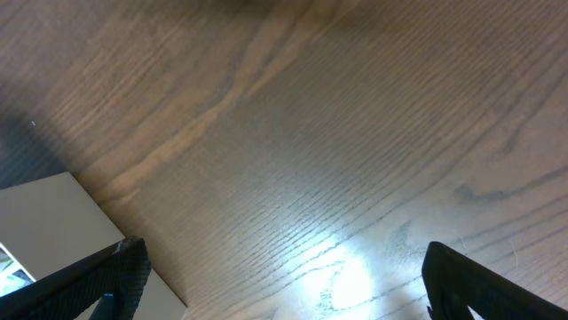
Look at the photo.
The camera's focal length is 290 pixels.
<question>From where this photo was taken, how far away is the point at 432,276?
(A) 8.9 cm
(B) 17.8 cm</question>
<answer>A</answer>
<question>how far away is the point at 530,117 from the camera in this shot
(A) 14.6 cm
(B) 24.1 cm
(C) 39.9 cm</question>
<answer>B</answer>
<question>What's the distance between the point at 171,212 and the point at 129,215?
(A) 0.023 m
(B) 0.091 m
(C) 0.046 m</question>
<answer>C</answer>
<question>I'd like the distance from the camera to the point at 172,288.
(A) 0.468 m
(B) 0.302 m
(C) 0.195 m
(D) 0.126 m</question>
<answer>B</answer>
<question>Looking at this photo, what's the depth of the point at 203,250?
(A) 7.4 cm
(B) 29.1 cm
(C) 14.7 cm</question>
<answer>B</answer>
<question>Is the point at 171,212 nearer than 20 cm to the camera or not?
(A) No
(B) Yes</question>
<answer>A</answer>
